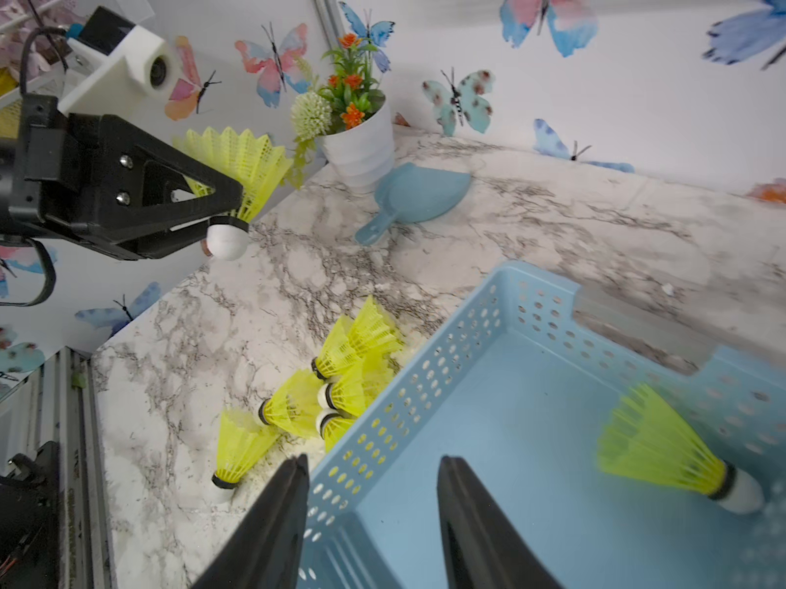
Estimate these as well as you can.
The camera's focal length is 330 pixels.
Would the gripper have to move left or right to meet the shuttlecock at <242, 157>? left
What lateral correction lines the TCP up with the box at <450, 332>? A rough figure will do. right by 7 cm
Going 9.4 cm along the direction the fingers point: short of the box at <450, 332> still? Answer yes or no. yes
How far does the hand have to reach forward to get level with the shuttlecock at <242, 157>? A rough figure will do. 16 cm
